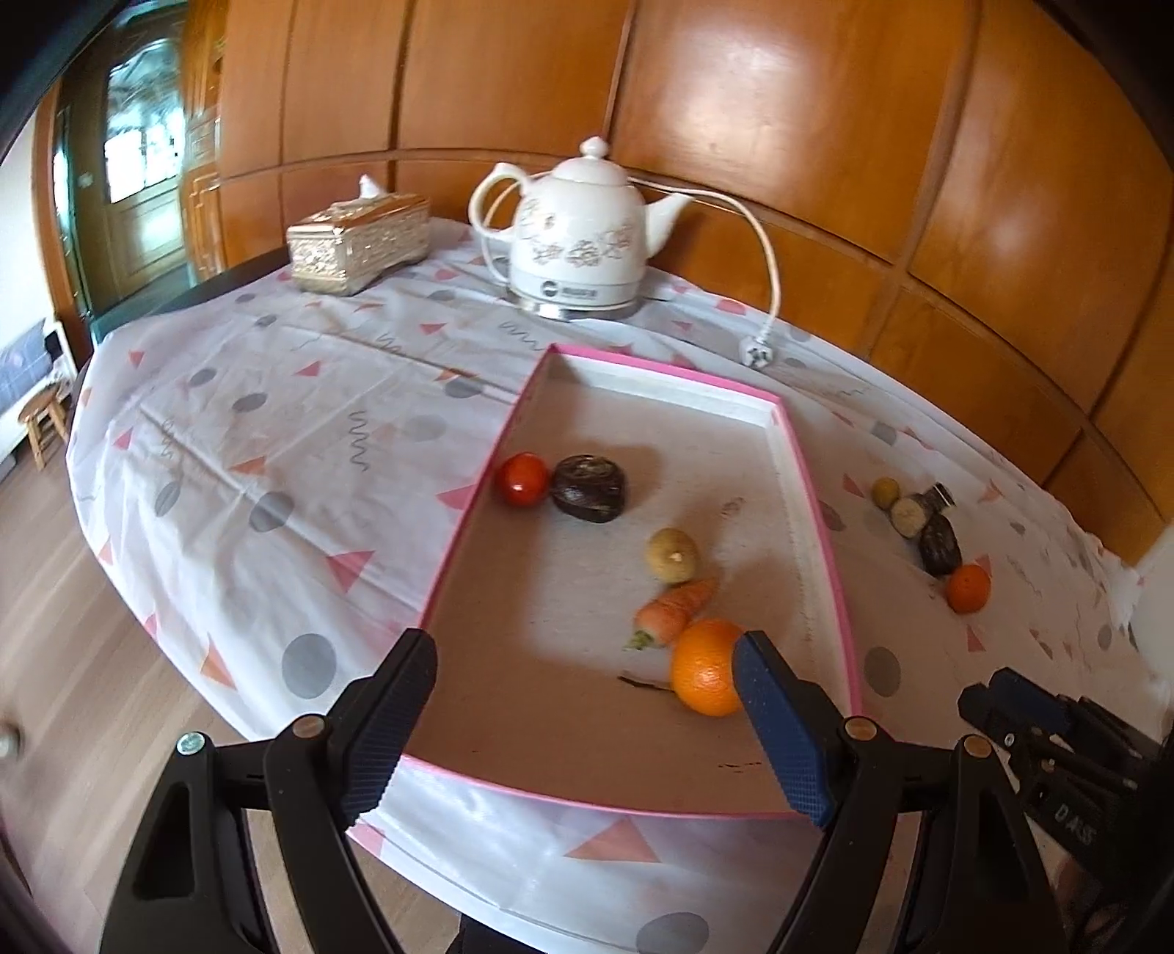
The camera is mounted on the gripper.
[request] Suppose someone stood far beyond both objects, looking straight back toward the camera. Which would be farther from them, the tan round fruit located at (670, 551) or the white floral kettle?
1: the white floral kettle 2: the tan round fruit
[reply] 2
[request] Suppose a depth sensor read the red tomato located at (523, 478) as exactly as far away as the white floral kettle, and the reading for the white floral kettle was accurate. Was the reading for the red tomato located at (523, 478) too high or too low?
1: too high 2: too low
[reply] 1
